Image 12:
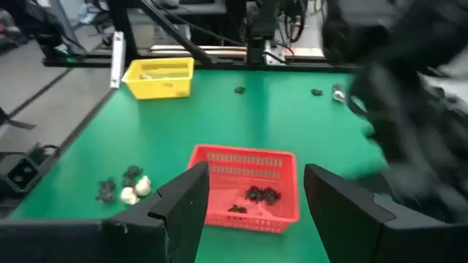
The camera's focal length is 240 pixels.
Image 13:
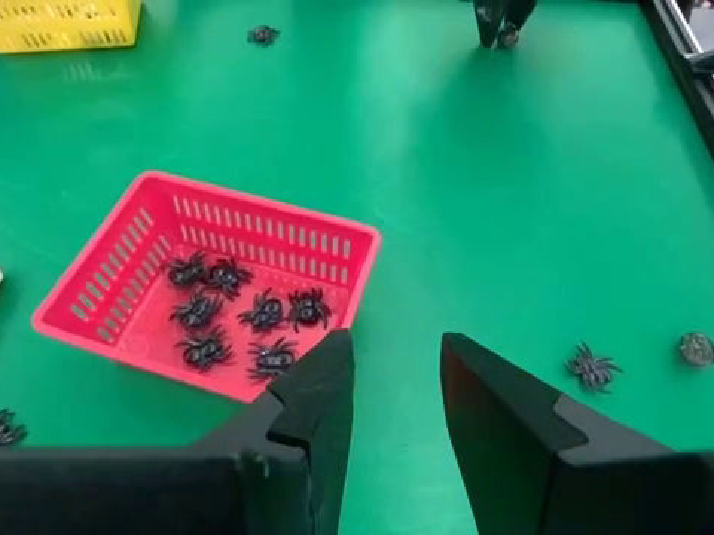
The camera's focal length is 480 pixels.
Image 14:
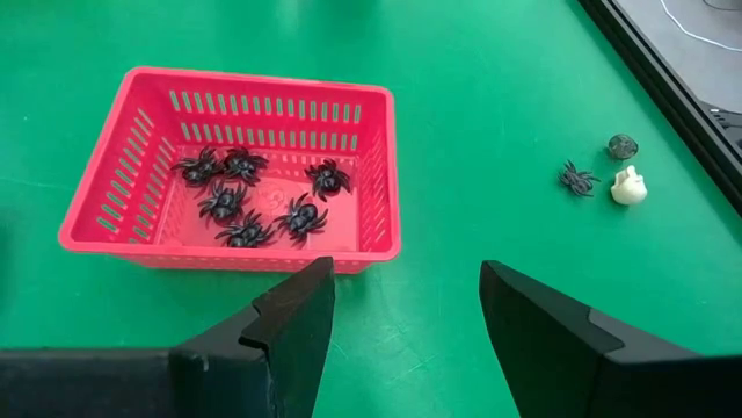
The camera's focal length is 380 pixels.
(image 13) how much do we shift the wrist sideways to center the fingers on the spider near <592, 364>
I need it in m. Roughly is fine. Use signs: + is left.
-0.14
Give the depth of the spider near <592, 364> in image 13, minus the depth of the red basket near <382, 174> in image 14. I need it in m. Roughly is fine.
0.08
